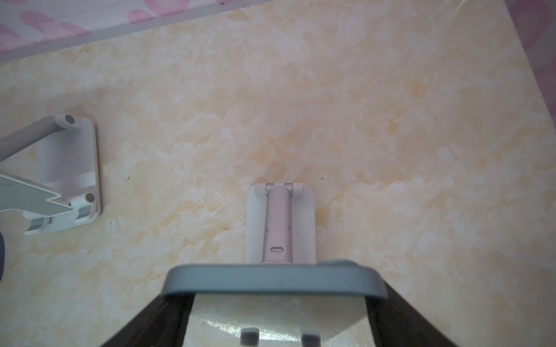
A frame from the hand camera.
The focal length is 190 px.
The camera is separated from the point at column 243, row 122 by 8 inches.
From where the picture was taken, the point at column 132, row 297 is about 8 inches away.
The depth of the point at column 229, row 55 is 9 inches.
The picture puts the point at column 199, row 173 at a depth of 8 inches.
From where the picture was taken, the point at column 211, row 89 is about 9 inches away.
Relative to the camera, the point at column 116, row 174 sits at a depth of 8 inches.
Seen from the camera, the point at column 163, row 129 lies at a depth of 9 inches.
